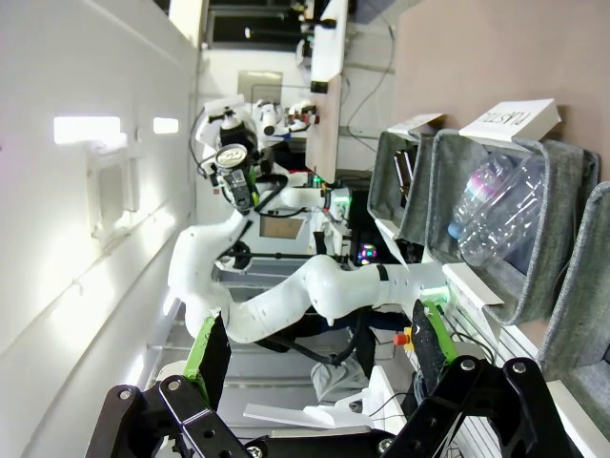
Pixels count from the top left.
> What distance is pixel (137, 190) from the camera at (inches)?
Its depth is about 126.7 inches.
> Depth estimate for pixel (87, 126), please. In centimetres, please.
It's about 222.1 centimetres away.
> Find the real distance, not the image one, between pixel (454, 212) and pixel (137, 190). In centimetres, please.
About 337.3 centimetres, straight-line.
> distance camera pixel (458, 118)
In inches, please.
Somewhere near 23.2 inches.
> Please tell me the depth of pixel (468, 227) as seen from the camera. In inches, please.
Pixel (468, 227) sits about 18.9 inches away.
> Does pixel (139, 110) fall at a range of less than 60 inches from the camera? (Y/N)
N.
